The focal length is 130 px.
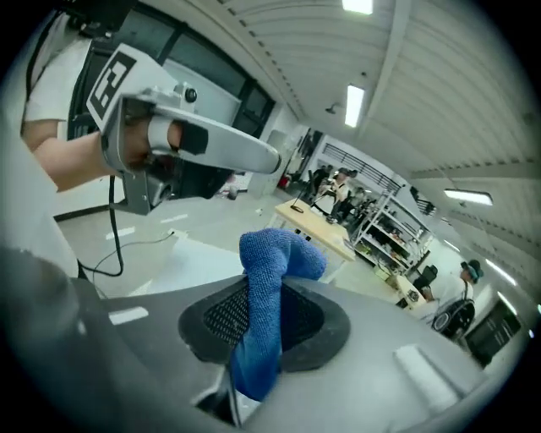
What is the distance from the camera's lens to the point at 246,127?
2.529 meters

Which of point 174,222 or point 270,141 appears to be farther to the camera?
point 270,141

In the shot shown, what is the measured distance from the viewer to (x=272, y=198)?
3.711 m

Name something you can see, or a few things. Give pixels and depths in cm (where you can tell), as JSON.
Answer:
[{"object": "cable", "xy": [117, 249]}, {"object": "floor", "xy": [203, 219], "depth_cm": 176.9}]

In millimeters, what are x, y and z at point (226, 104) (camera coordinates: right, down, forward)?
(-769, -1945, 1830)

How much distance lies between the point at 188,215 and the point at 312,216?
68.39 inches

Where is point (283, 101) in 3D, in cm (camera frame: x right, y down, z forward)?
(32.1, -253.8, 235.7)

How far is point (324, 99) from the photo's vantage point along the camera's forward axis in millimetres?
1945

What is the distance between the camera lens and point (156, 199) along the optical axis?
0.103 m

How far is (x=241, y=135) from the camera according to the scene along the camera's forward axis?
8.4 centimetres

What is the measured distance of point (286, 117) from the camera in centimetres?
283.5

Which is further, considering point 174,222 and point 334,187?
point 334,187

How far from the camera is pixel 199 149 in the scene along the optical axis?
8.0 cm

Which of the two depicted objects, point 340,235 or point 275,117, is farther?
point 275,117

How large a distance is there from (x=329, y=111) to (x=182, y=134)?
8.596ft

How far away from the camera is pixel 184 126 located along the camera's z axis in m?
0.070

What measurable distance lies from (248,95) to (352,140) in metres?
2.905

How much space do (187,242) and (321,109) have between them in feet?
11.687
